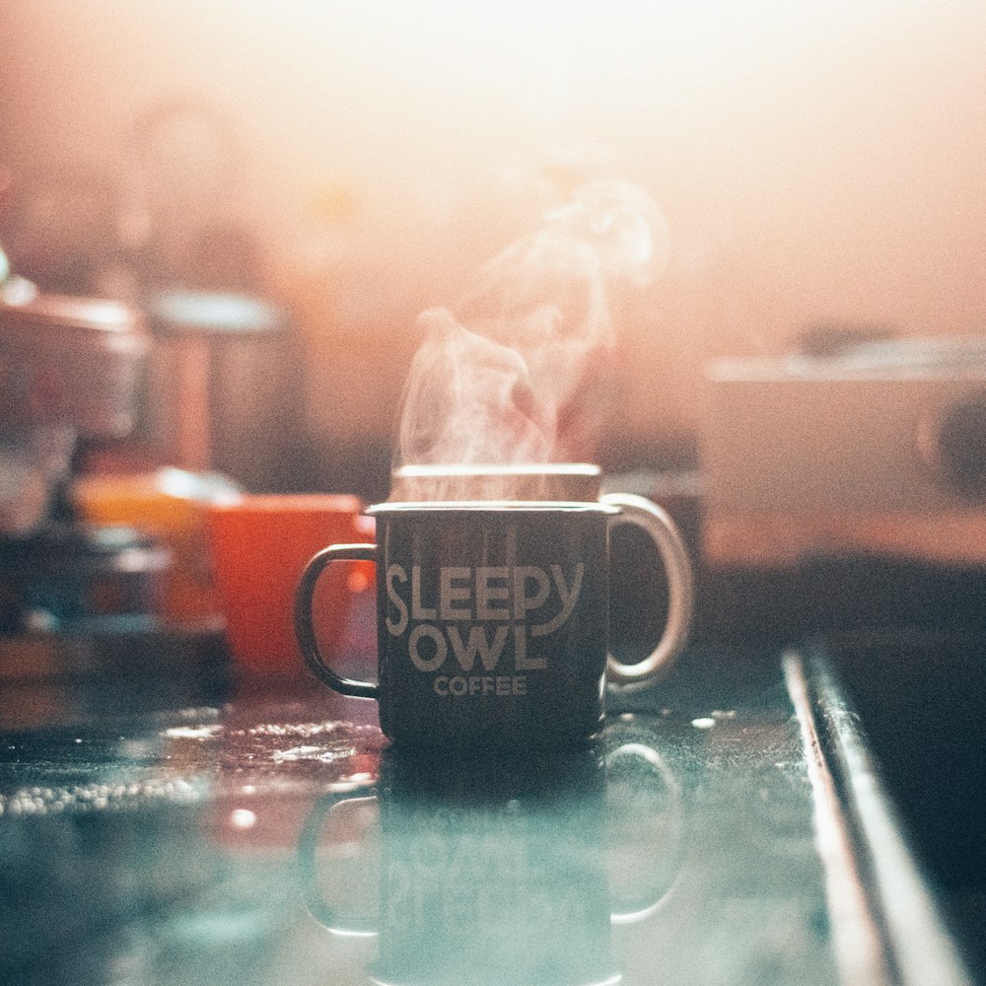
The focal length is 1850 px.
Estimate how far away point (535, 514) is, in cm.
63.6
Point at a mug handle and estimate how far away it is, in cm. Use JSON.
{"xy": [675, 588], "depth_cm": 72.3}
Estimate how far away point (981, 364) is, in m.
1.08
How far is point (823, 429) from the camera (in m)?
1.05
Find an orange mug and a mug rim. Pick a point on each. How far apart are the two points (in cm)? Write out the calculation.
Orange mug: pixel (278, 567), depth ~ 81.9 cm
Mug rim: pixel (491, 506), depth ~ 63.7 cm
Offset in the image plane ~ 9.9 cm
Depth offset = 81.9 - 63.7 = 18.2 cm
Total distance = sqrt(offset in the image plane**2 + depth offset**2) = sqrt(9.9**2 + 18.2**2) = 20.7 cm
